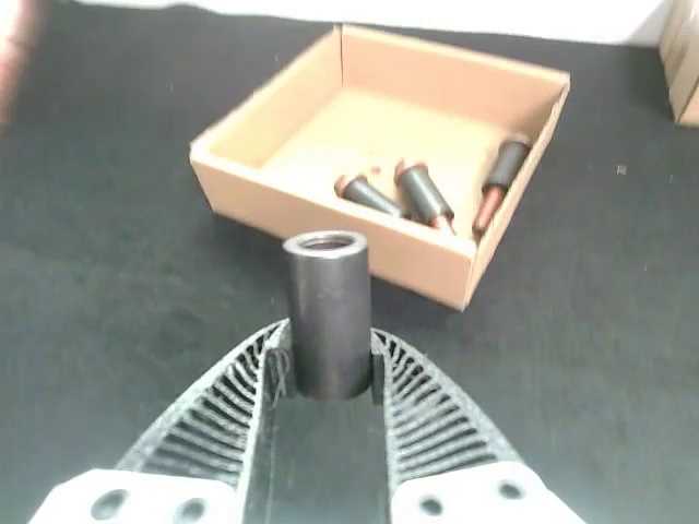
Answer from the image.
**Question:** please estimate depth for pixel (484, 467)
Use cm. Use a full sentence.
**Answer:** The estimated depth of pixel (484, 467) from the camera is 7.9 cm.

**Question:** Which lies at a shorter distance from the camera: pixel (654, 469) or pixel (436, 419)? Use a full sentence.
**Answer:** Comparing pixel (654, 469) and pixel (436, 419), the smaller distance from the camera belongs to pixel (436, 419).

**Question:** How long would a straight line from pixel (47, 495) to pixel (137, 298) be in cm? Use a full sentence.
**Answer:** distance from pixel (47, 495) to pixel (137, 298) is roughly 9.8 cm

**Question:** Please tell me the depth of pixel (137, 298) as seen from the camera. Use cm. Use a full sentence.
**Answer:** The estimated depth of pixel (137, 298) from the camera is 26.4 cm.

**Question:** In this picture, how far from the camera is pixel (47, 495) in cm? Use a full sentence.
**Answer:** Pixel (47, 495) has a depth from the camera of 19.9 cm.

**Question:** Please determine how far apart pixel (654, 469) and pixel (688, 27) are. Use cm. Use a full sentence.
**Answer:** As the crow flies, pixel (654, 469) to pixel (688, 27) is 30.2 cm.

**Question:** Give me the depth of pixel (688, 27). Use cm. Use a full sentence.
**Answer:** Looking through the camera, pixel (688, 27) is about 33.5 cm away.

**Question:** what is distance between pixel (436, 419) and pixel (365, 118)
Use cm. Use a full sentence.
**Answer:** A straight line from pixel (436, 419) to pixel (365, 118) would be 28.5 cm long.

